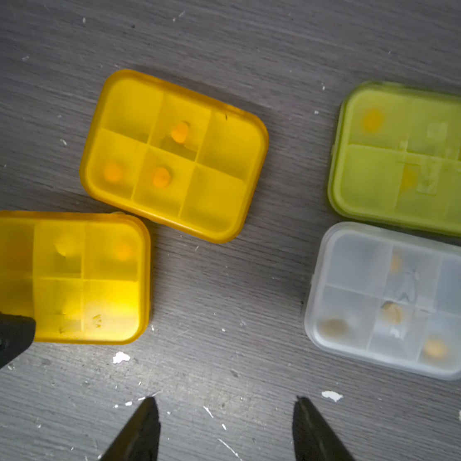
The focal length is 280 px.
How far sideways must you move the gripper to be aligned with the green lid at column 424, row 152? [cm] 9.8 cm to the right, roughly.
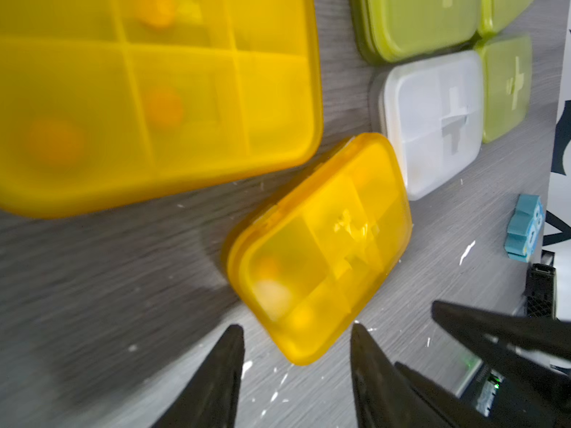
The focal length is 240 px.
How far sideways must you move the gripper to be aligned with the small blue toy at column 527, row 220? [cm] 28.4 cm to the right, roughly.
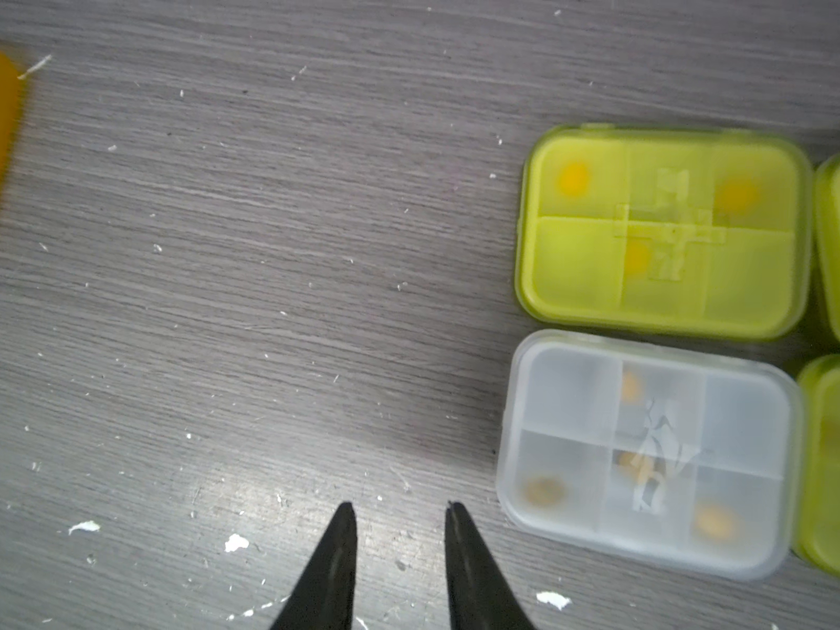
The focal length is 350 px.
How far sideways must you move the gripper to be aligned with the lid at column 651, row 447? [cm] 8.1 cm to the right, roughly.
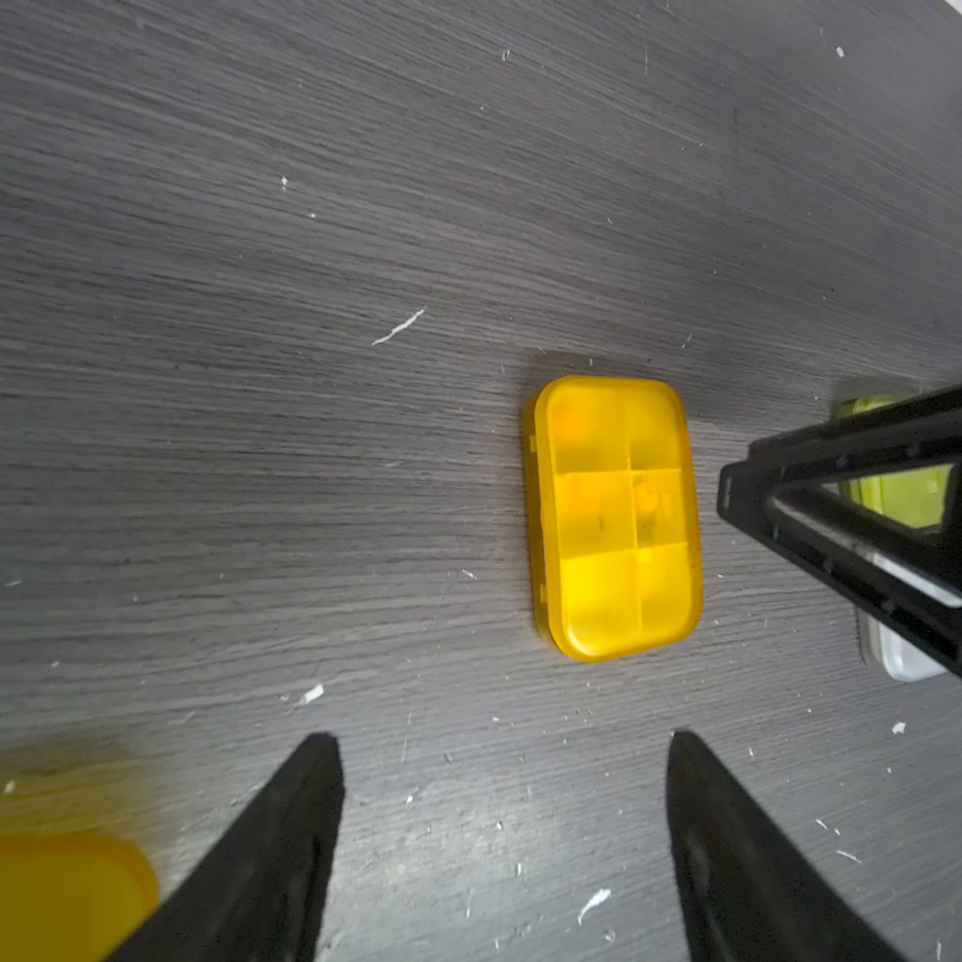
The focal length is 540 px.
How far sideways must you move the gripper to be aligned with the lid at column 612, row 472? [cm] 4.7 cm to the right, roughly.
